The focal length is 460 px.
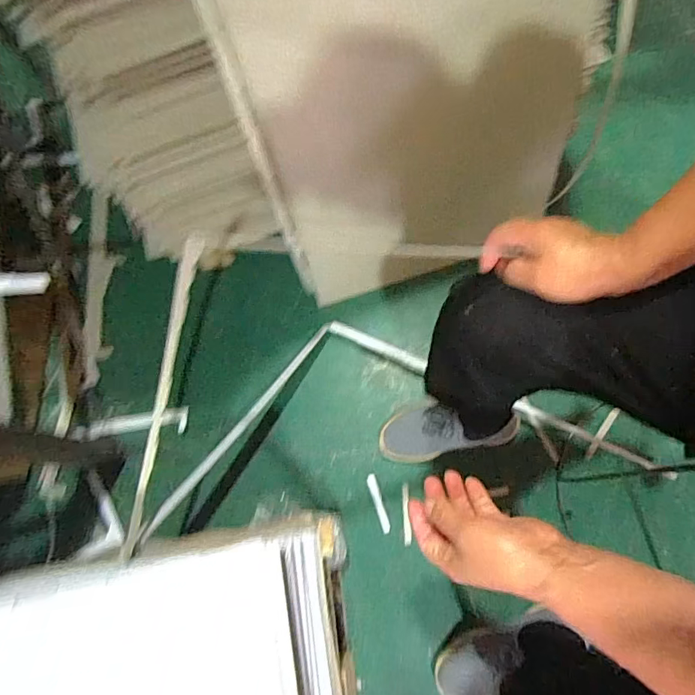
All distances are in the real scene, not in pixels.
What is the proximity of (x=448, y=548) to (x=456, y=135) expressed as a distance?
2.047 ft

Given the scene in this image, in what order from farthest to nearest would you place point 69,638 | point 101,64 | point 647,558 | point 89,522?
point 69,638, point 89,522, point 647,558, point 101,64

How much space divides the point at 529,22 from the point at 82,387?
3.204 feet

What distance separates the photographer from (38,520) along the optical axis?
2.608 ft

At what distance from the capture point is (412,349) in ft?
2.85

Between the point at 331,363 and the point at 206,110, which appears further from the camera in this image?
the point at 331,363

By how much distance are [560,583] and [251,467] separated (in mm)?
626

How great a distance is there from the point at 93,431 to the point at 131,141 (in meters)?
0.54

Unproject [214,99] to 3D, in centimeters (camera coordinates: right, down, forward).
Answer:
(-16.1, -30.8, 59.2)

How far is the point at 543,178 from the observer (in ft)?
2.61

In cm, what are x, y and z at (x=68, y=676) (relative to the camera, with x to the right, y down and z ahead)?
(-53.8, 64.1, 96.8)

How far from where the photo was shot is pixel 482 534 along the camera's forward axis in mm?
342

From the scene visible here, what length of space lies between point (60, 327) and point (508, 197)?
2.850ft

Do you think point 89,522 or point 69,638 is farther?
point 69,638

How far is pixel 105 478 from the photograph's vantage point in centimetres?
86.5

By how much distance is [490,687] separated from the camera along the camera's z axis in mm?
645

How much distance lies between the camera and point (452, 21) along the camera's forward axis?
0.59 m

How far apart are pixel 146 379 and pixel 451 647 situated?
2.426 ft

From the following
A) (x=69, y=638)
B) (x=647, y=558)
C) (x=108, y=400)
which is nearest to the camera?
(x=647, y=558)

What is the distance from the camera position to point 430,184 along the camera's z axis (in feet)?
2.54

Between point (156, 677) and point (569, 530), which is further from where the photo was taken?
point (156, 677)

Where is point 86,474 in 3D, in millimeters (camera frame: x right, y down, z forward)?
(-449, 221, 860)

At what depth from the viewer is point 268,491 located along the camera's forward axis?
0.83m
